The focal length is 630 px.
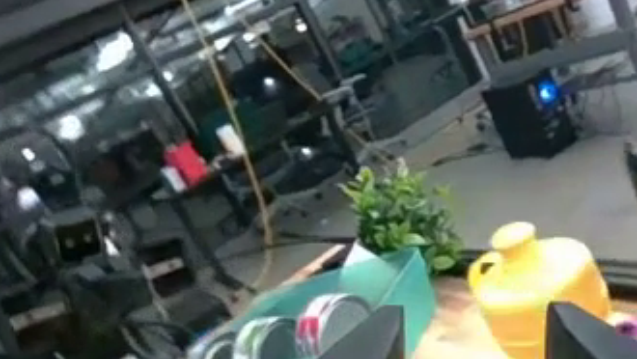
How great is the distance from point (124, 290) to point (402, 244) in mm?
286

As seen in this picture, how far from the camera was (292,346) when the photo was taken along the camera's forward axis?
629 millimetres

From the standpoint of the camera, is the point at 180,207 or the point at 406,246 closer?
the point at 406,246

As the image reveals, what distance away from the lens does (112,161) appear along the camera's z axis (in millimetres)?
4758

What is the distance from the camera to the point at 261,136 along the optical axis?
484.9 centimetres

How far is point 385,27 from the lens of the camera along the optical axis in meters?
5.339

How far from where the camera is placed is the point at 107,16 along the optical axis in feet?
15.845

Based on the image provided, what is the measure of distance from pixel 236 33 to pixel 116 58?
2.867 ft

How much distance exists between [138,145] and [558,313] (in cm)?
489.1

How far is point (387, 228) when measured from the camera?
2.322ft

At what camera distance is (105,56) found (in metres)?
4.813

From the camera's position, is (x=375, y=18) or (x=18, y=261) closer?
(x=18, y=261)

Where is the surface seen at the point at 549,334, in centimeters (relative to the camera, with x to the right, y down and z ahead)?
(3.8, 2.5, 9.8)

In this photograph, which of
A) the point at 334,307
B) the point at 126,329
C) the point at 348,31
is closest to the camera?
the point at 334,307

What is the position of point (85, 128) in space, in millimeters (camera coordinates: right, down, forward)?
(-1585, -342, 4746)

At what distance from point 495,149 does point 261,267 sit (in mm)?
1847

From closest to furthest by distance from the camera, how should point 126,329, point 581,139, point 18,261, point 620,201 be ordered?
point 18,261
point 126,329
point 620,201
point 581,139

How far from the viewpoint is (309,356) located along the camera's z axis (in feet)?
1.922

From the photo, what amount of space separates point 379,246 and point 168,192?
13.157 feet

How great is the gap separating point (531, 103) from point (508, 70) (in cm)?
39.9

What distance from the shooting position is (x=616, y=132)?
349.0 centimetres

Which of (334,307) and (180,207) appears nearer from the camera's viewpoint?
(334,307)

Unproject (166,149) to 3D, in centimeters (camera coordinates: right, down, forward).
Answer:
(-100.7, -19.3, 456.4)
